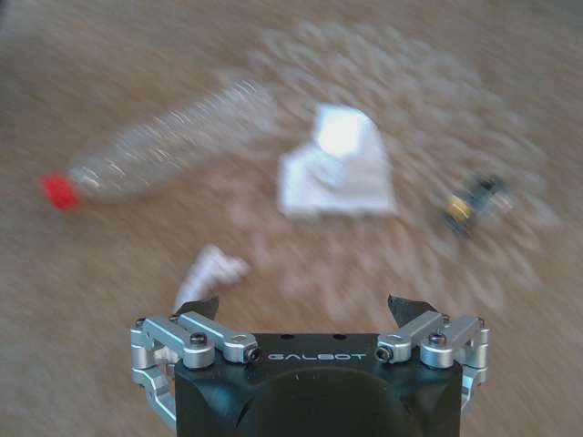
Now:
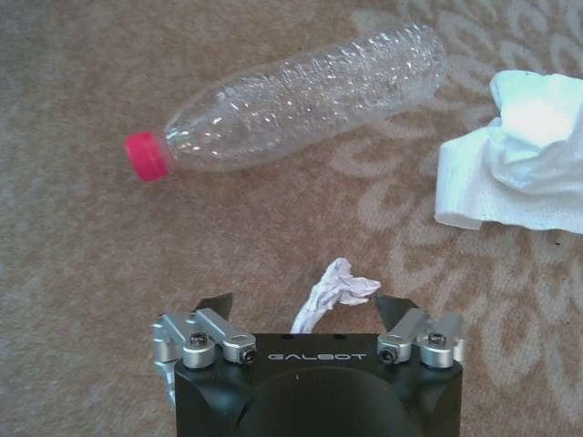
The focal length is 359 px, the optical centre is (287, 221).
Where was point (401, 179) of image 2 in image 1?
[257, 188]
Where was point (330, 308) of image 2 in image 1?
[212, 284]
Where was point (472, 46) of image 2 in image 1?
[307, 89]
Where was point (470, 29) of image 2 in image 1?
[305, 77]
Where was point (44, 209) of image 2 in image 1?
out of view
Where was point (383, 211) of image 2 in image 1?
[247, 212]
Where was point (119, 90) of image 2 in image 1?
[32, 144]
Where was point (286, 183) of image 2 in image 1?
[174, 201]
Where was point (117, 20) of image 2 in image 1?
[23, 88]
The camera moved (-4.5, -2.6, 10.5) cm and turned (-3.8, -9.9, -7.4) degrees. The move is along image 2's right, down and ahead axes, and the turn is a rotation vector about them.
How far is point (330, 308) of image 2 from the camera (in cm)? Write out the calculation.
Match in image 1: (212, 284)
Lens distortion: small
Corrected for the turn = (212, 284) rotated by (3.8, 9.9, 7.4) degrees = (270, 253)
Disparity in x = 270 − 330 = -60 px
Pixels from centre = 270 − 287 = -17 px
Depth = (focal length × move right − pixels from centre × move ahead) / disparity = (359 × (-4.5) − (-17) × 10.5) / (-60) = (-1615.5 − (-178.5)) / (-60) = -1437 / (-60) = 23.9 cm
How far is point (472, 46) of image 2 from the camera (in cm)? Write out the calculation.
Match in image 1: (307, 89)
Lens distortion: small
Corrected for the turn = (307, 89) rotated by (3.8, 9.9, 7.4) degrees = (391, 65)
Disparity in x = 391 − 472 = -81 px
Pixels from centre = 391 − 287 = 104 px
Depth = (focal length × move right − pixels from centre × move ahead) / disparity = (359 × (-4.5) − 104 × 10.5) / (-81) = (-1615.5 − 1092) / (-81) = -2707.5 / (-81) = 33.4 cm
